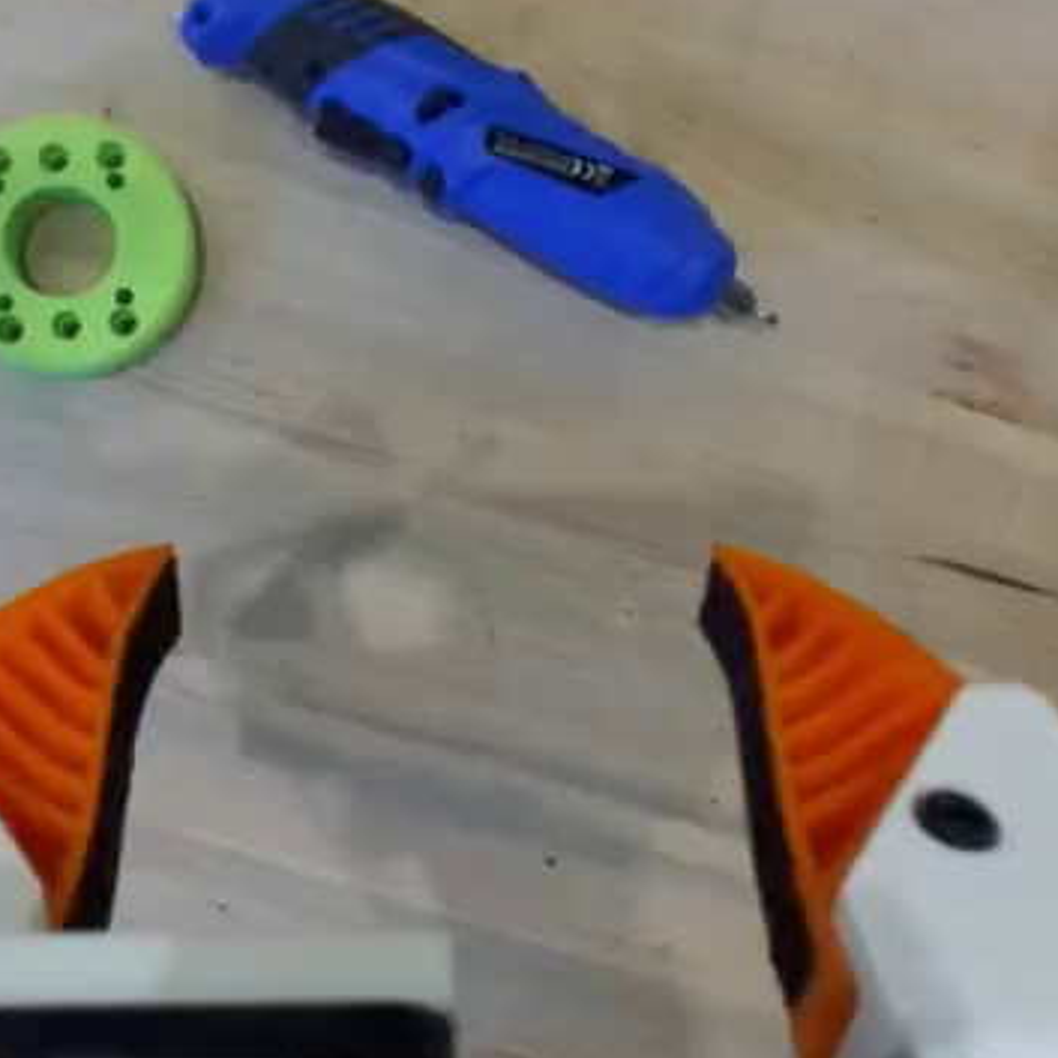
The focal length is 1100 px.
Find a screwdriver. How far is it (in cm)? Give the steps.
Location: (564, 199)
Opposite edges: (452, 218), (530, 80)
Span in pixels = sqrt((530 - 452)**2 + (218 - 80)**2) = 159 px
Actual span ~ 5.4 cm
Distance = focal length * actual span / span in pixels = 1100 * 5.4 / 159 = 37.4 cm
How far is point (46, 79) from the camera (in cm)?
40.7
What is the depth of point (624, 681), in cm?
43.0
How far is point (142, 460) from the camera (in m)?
0.411
